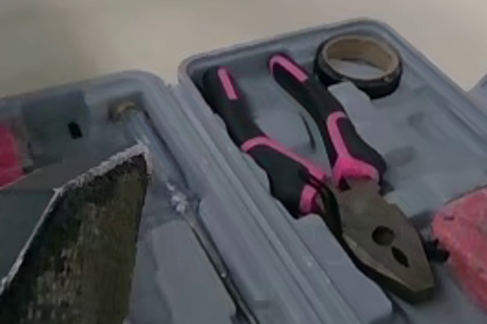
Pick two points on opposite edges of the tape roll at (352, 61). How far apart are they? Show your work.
Real span ~ 4.4 cm
Opposite edges: (317, 51), (401, 76)
Span in pixels = sqrt((401 - 317)**2 + (76 - 51)**2) = 88 px
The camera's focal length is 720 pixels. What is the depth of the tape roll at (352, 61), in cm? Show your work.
Depth = focal length * real span / span in pixels = 720 * 4.4 / 88 = 36.0 cm
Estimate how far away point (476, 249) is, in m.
0.261
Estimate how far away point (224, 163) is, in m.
0.289
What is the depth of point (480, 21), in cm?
43.2
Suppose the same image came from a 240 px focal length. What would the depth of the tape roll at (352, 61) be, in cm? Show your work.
Depth = focal length * real span / span in pixels = 240 * 4.4 / 88 = 12.0 cm
